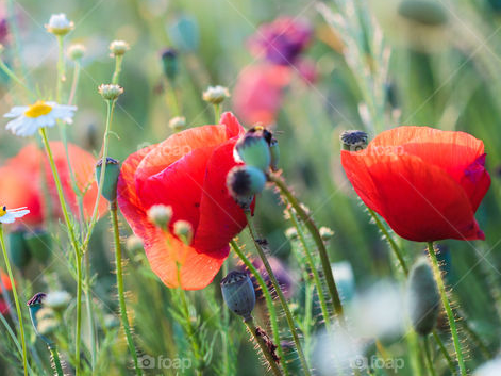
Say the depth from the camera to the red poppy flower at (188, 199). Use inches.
16.9 inches
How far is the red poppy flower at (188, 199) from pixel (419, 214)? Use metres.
0.076 metres
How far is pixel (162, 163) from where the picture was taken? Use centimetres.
43.9 centimetres
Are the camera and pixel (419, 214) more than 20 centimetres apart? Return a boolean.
True
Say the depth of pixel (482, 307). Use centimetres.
61.9 centimetres
